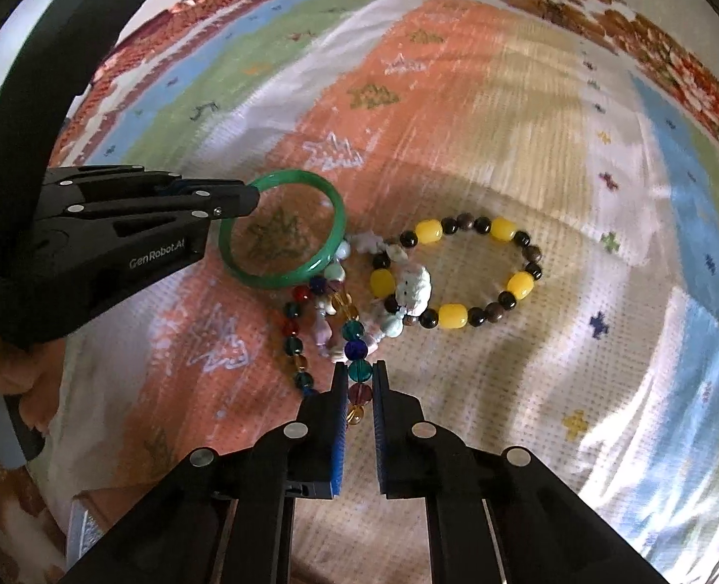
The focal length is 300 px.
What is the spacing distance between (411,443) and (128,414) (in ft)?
0.573

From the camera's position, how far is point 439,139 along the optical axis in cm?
17.8

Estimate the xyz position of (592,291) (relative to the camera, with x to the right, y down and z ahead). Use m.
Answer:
(0.131, -0.002, 0.135)

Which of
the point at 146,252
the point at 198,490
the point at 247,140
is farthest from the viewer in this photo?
the point at 247,140

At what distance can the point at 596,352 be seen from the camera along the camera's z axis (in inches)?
4.91

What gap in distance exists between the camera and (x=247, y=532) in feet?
0.135

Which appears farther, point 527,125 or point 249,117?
point 249,117

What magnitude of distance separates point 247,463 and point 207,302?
0.118m

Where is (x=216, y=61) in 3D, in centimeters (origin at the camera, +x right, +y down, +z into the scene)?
(-17.2, -27.7, 25.4)

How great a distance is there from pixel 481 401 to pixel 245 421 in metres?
0.115

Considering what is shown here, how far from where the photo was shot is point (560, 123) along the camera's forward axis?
177 millimetres

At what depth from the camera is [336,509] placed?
0.117m

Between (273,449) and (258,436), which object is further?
(258,436)

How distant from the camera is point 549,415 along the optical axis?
0.392 feet

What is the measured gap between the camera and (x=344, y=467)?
124mm

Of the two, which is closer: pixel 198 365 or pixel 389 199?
pixel 198 365

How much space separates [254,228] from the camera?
171 mm

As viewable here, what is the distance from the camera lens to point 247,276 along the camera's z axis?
14.7cm

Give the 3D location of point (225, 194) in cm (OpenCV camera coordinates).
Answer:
(-6.6, -4.8, 13.4)

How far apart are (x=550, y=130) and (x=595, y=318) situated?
146 millimetres

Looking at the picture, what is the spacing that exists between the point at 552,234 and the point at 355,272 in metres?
0.116

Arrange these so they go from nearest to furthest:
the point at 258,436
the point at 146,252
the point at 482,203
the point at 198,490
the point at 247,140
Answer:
the point at 198,490
the point at 146,252
the point at 258,436
the point at 482,203
the point at 247,140

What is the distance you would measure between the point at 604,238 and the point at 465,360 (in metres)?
0.124
